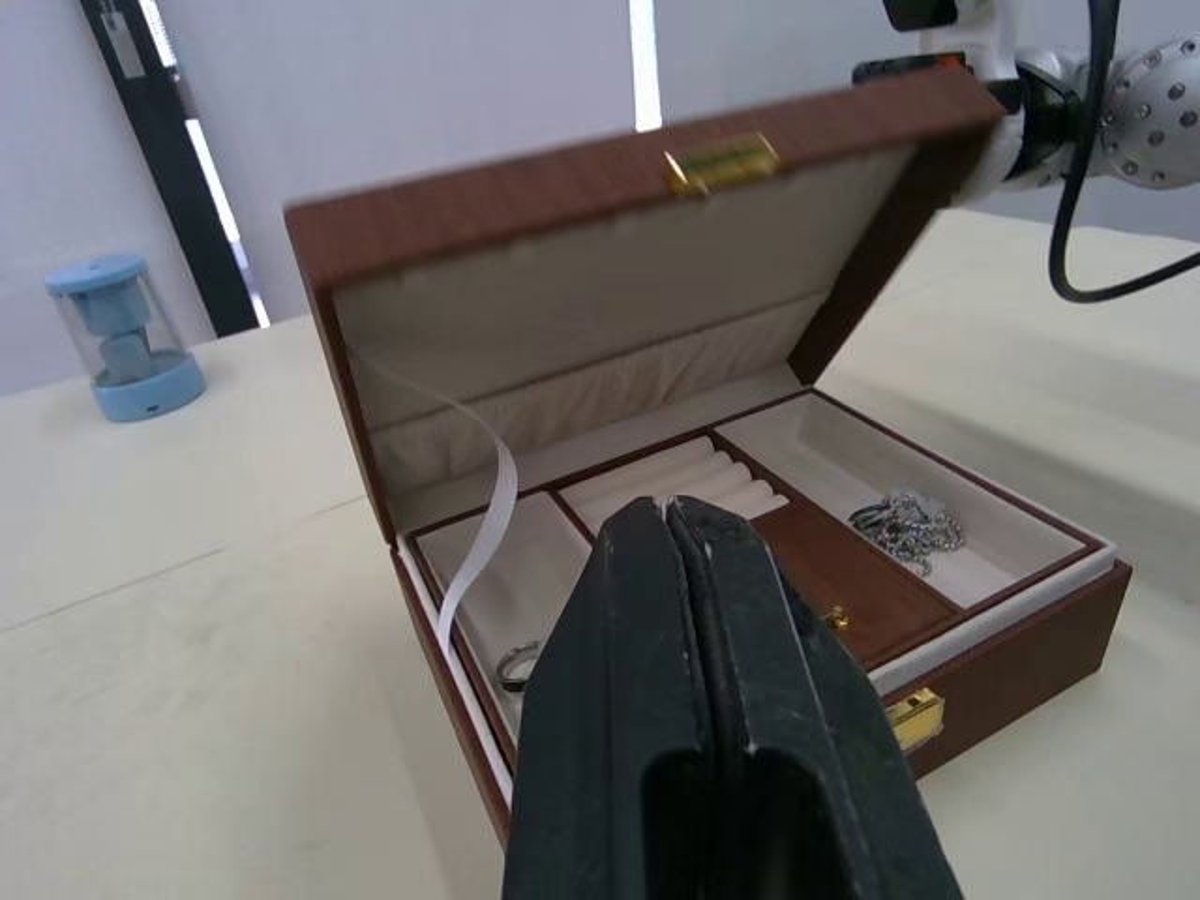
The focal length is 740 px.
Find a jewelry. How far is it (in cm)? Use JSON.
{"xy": [510, 675], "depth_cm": 24.8}
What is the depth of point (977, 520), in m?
0.284
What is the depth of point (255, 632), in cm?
35.3
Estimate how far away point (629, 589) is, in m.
0.071
